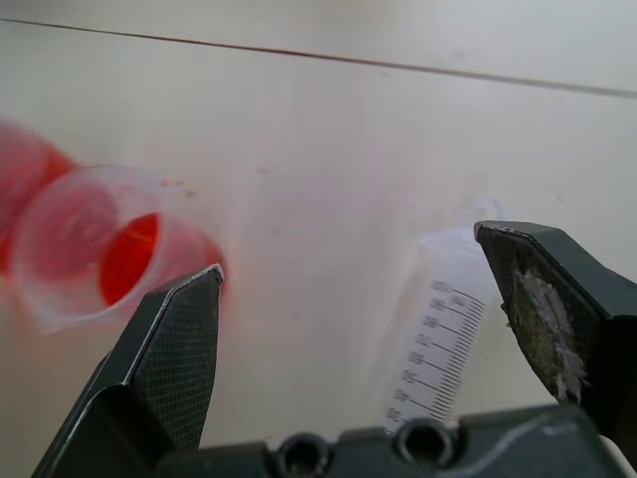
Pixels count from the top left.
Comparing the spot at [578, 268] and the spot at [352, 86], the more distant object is the spot at [352, 86].
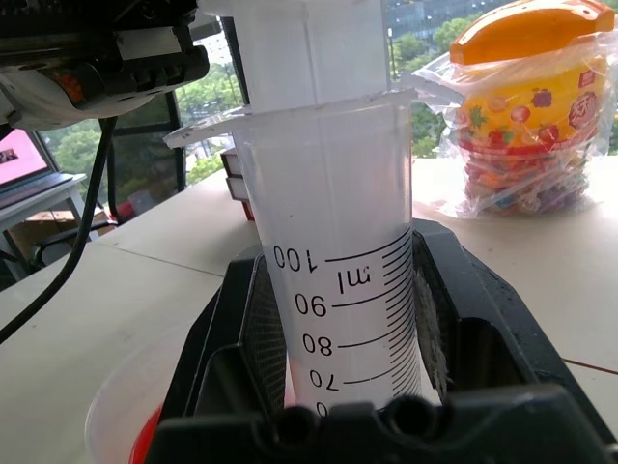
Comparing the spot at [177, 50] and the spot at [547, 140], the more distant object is the spot at [547, 140].
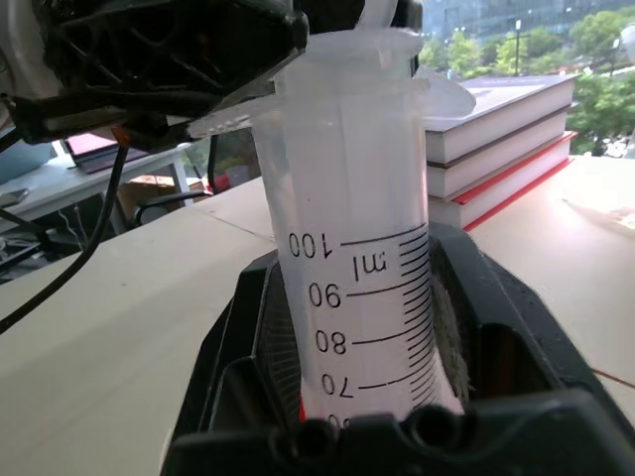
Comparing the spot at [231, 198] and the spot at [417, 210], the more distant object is the spot at [231, 198].
